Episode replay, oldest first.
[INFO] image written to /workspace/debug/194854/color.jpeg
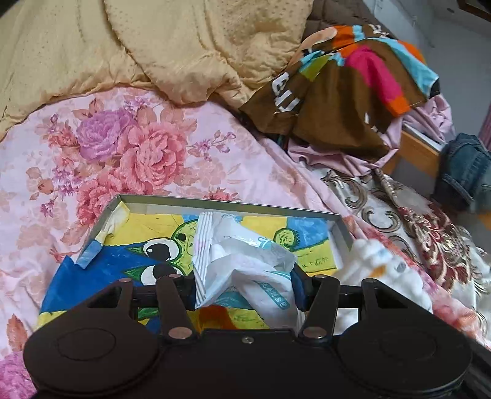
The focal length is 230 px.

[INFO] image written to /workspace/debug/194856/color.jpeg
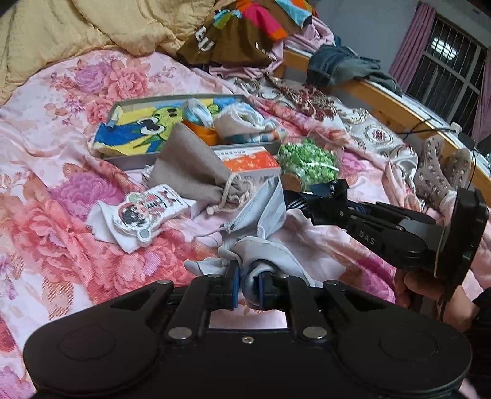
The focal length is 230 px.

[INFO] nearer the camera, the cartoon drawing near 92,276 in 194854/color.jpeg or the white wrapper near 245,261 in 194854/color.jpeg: The white wrapper.
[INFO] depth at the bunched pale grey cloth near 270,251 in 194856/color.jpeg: 134 mm.
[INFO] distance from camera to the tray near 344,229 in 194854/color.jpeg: 320 mm.
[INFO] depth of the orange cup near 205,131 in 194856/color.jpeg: 410 mm.
